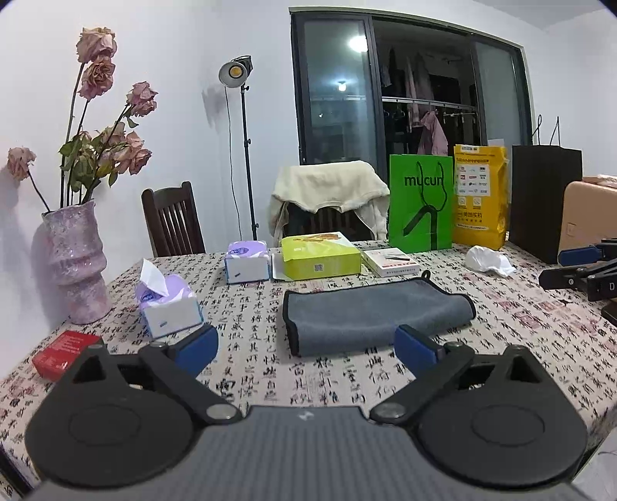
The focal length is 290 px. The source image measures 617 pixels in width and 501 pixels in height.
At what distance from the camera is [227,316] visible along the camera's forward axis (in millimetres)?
489

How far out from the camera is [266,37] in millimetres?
1715

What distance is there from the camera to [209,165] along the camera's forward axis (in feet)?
5.47

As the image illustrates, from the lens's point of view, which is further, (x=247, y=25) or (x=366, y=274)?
(x=247, y=25)

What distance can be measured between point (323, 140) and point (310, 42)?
85.2 centimetres

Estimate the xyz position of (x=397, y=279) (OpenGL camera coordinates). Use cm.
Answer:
(19.1, -4.8, -59.3)

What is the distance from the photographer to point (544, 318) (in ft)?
1.21

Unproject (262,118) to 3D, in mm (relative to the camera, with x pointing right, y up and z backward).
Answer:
(-325, 996, -1896)

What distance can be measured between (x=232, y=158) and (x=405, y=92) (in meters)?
2.39

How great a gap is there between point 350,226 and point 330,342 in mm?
1283

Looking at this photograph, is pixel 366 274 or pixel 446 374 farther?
pixel 366 274

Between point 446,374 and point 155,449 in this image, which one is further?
point 446,374

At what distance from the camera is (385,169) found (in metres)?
2.18

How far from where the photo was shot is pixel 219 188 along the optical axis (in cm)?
181.2

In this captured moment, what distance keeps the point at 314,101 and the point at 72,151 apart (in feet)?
6.65

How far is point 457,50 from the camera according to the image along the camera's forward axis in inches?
85.04

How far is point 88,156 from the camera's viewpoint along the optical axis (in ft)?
1.31

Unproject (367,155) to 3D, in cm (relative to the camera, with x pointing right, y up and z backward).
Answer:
(48.3, 80.9, -216.9)

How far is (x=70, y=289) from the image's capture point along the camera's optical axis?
1.389 feet

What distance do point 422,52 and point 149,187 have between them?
3.46 metres

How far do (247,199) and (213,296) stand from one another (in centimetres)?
142.4

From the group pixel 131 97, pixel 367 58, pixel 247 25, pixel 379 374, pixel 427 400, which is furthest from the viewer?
pixel 367 58

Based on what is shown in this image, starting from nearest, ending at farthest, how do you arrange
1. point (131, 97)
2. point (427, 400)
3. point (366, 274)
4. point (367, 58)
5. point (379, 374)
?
point (427, 400), point (379, 374), point (131, 97), point (366, 274), point (367, 58)
